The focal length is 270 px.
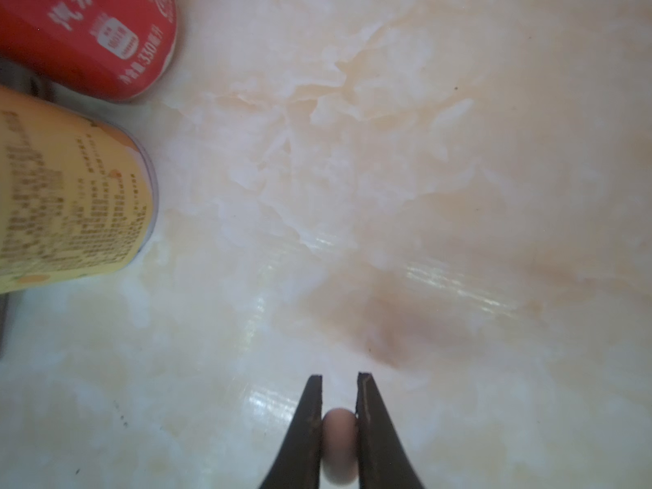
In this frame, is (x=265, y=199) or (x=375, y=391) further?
(x=265, y=199)

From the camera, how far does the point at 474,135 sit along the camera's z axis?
0.362ft

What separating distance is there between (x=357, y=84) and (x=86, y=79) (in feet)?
0.358

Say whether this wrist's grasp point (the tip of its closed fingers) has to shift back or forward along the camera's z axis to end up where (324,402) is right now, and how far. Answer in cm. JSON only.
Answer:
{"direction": "forward", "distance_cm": 3.0}

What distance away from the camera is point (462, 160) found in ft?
0.367

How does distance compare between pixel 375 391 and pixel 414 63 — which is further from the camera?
pixel 414 63

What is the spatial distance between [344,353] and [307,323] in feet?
0.069

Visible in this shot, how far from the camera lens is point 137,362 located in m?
0.141

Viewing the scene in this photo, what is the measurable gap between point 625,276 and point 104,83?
0.736ft

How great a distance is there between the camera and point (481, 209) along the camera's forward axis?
11.2cm

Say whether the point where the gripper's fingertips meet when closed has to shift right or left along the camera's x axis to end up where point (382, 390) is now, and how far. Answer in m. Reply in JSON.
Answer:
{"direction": "right", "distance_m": 0.021}

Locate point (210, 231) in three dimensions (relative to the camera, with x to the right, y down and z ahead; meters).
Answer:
(-0.054, -0.006, 0.130)

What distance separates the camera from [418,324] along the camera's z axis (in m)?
0.118

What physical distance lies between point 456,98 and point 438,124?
0.041 feet

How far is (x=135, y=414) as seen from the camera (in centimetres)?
14.2

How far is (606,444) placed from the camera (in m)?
0.110

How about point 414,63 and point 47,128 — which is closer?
point 47,128

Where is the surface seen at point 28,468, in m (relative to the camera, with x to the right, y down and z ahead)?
(-0.155, 0.109, 0.154)

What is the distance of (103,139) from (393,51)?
0.407ft

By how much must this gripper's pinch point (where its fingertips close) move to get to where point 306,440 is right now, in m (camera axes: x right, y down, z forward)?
(-0.009, -0.003, -0.028)

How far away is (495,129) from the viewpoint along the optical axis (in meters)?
0.109

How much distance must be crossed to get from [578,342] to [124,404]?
210 mm

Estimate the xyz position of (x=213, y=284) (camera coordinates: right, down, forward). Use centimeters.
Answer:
(-5.3, 1.7, 13.2)

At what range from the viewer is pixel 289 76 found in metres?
0.121

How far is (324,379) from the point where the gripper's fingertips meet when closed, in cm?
3.2
